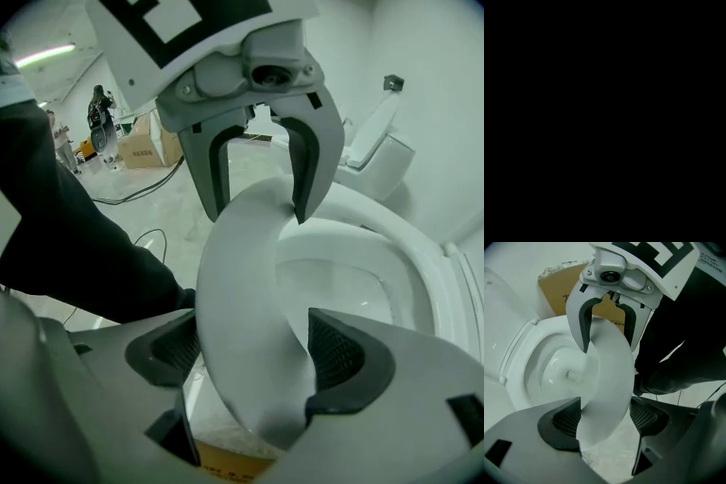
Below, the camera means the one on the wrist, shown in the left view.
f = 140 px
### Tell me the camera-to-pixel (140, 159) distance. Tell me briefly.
From the viewpoint of this photo, pixel (140, 159) is 1.317 metres away.

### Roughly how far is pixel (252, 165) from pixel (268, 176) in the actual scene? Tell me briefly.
Straight-line distance, pixel (252, 165) to pixel (268, 176): 0.267 metres.

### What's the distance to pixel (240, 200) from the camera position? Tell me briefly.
Pixel (240, 200) appears at a camera distance of 0.120 metres.

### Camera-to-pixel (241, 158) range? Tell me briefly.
From where the picture was taken, pixel (241, 158) is about 1.415 metres away.

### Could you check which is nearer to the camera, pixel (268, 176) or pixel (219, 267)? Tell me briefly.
Looking at pixel (268, 176) and pixel (219, 267), what sits nearer the lens is pixel (219, 267).

